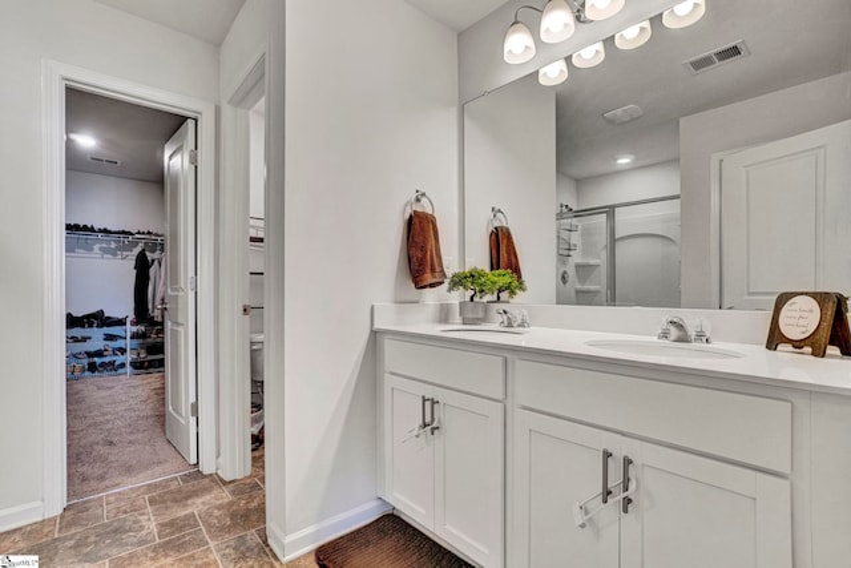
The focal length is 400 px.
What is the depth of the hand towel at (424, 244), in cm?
193.7
